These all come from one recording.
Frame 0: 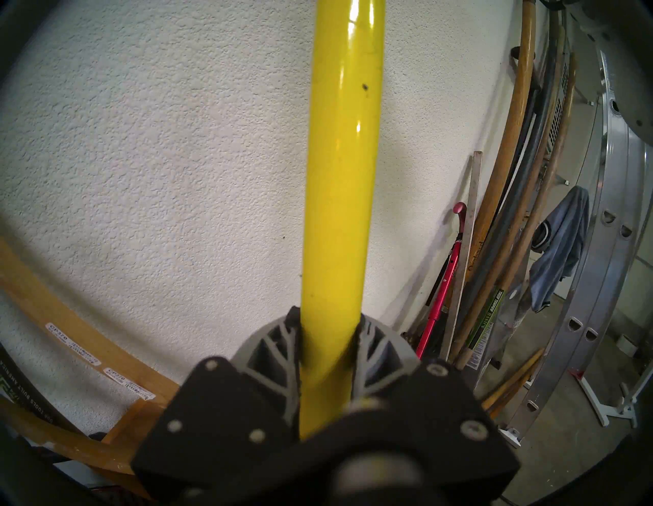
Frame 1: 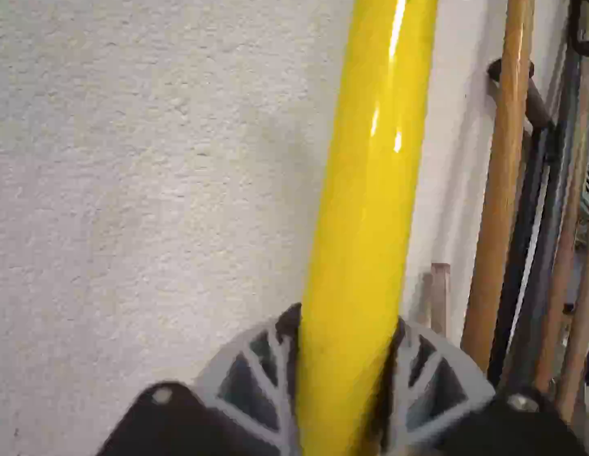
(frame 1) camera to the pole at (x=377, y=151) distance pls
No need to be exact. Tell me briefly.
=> Its depth is about 11cm.
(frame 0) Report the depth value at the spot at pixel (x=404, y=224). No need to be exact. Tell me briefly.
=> The depth is 48cm.
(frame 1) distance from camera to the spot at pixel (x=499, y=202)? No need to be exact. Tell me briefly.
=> About 43cm.
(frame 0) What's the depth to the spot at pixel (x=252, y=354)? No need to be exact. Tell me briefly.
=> Roughly 9cm.
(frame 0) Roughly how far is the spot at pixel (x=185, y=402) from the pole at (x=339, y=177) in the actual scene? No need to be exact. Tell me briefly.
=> Straight line: 9cm.
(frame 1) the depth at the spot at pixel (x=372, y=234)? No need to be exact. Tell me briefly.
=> Roughly 11cm.
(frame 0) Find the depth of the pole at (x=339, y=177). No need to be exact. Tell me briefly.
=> 10cm from the camera.
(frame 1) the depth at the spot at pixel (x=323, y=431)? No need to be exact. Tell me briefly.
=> It's 11cm away.
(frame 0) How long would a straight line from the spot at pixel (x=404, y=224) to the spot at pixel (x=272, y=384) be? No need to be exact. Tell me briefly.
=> Roughly 45cm in a straight line.
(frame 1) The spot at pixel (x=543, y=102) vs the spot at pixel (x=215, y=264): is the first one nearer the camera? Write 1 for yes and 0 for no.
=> 0
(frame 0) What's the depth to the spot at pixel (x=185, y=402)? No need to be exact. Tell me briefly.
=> Maybe 6cm.
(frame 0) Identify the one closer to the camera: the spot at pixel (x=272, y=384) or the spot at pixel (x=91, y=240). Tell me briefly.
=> The spot at pixel (x=272, y=384), it seems.
